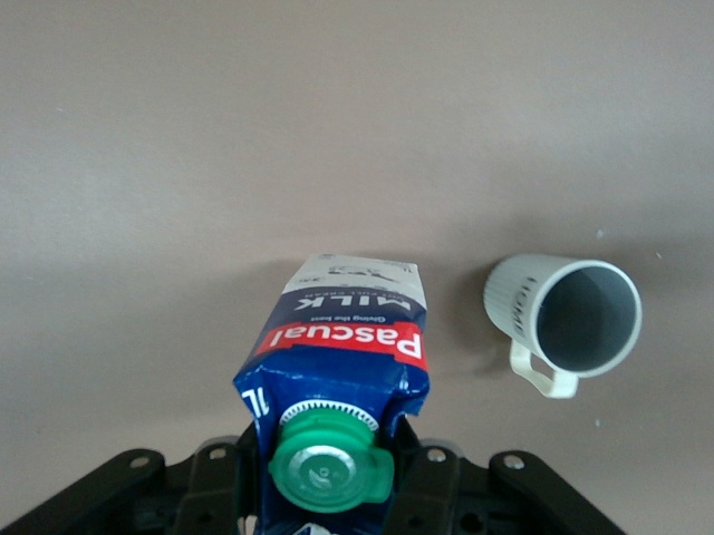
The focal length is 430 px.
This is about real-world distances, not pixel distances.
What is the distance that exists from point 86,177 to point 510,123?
1.174 feet

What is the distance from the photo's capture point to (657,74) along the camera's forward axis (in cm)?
38.1

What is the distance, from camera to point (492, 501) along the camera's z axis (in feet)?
0.343

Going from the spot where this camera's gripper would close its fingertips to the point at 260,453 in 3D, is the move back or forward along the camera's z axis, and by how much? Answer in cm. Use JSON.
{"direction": "back", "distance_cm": 3.1}

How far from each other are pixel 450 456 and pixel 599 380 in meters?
0.369

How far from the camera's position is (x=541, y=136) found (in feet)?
1.242

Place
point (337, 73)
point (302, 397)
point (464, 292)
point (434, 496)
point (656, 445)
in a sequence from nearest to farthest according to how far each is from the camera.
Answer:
point (434, 496), point (302, 397), point (337, 73), point (464, 292), point (656, 445)

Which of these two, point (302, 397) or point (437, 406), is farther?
point (437, 406)

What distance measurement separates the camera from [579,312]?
1.206 ft

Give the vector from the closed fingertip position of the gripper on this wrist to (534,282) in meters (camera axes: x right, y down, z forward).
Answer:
(0.138, -0.055, 0.152)

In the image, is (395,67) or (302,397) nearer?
(302,397)

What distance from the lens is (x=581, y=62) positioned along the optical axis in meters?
0.373

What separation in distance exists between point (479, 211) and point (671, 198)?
0.185 m

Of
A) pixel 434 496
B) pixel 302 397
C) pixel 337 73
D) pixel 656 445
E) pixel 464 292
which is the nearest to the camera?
pixel 434 496

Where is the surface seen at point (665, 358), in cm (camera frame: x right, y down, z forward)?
(29.8, 8.4, 41.9)

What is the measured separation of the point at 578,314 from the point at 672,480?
0.759 feet

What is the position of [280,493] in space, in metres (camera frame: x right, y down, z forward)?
(-0.025, 0.068, 0.133)

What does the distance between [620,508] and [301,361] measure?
1.532 ft

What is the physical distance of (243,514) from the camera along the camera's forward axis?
0.394 feet

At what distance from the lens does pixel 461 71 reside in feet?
1.197

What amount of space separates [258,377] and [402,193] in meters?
0.271

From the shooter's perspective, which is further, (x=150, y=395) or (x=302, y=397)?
(x=150, y=395)

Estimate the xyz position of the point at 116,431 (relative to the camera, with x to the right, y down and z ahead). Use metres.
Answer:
(-0.215, 0.141, 0.377)

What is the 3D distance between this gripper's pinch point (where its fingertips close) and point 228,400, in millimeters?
249

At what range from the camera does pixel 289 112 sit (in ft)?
1.168

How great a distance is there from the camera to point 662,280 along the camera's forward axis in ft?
1.338

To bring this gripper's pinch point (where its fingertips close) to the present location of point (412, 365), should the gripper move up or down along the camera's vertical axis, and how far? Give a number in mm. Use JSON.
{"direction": "up", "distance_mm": 33}
